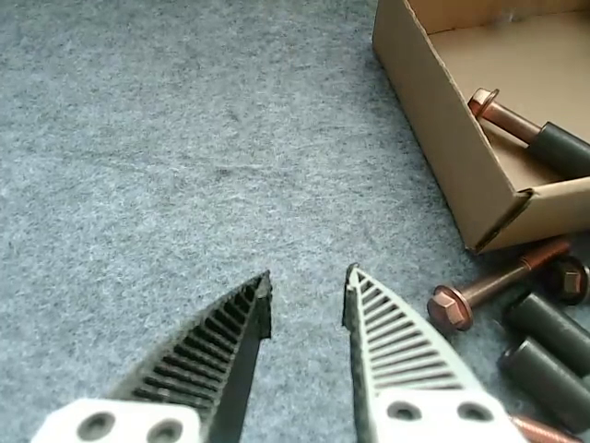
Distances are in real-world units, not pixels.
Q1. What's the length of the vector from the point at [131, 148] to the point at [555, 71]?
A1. 248 mm

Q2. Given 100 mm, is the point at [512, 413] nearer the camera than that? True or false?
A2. false

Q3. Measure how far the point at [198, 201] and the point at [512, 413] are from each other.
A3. 164 mm

